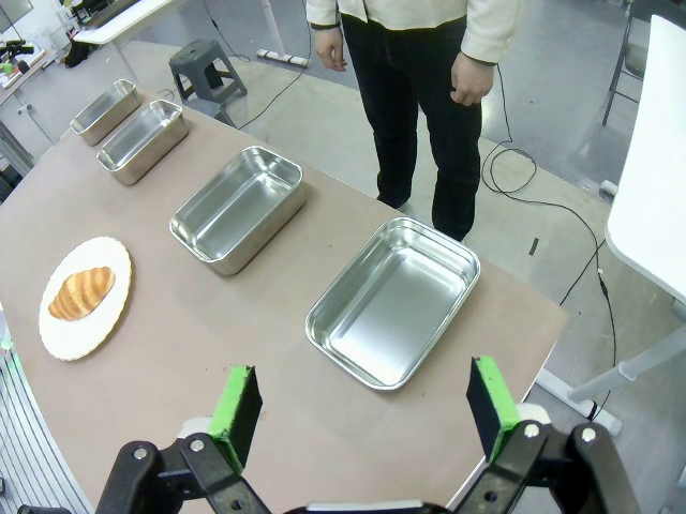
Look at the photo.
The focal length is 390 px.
Prompt: In terms of distance to the camera, which is greater: the spot at pixel (667, 181) or the spot at pixel (622, 31)?
Response: The spot at pixel (622, 31).

Prompt: Taking the spot at pixel (176, 318) as the closer one, how much farther is the spot at pixel (580, 170)? Round it. Don't use digits.
Response: One hundred eight centimetres.

Prompt: Depth of the spot at pixel (323, 156) from the viewer? Round it. Don't use digits.
Response: One hundred eighty-eight centimetres.

Prompt: At what distance from the camera does the spot at pixel (193, 171) appear? Round it. Don't use digits.
Response: Sixty-four centimetres.

Prompt: The spot at pixel (407, 154) is how far from the camera? Round it. Don't use digits.
Response: One hundred thirty-one centimetres.

